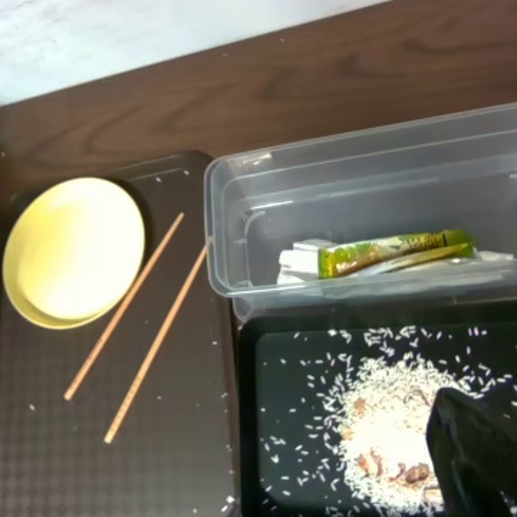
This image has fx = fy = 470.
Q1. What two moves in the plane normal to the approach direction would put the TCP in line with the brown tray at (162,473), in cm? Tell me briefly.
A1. You'd go 3.0 cm to the left and 30.4 cm down.

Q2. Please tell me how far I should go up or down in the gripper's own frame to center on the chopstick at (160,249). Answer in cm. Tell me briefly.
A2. Move 14.1 cm down.

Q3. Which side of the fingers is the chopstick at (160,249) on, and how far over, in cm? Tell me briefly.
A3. 3.9 cm to the left.

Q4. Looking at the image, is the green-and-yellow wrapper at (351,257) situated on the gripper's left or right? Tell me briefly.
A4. Hmm, right.

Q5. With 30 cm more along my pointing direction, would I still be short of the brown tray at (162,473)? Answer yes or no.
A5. no

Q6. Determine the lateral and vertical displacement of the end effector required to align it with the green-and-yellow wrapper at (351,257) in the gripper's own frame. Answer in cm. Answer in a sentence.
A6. The gripper should go 14.3 cm to the right and 10.7 cm down.

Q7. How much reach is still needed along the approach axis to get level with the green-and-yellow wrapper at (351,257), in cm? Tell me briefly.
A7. 31.6 cm forward.

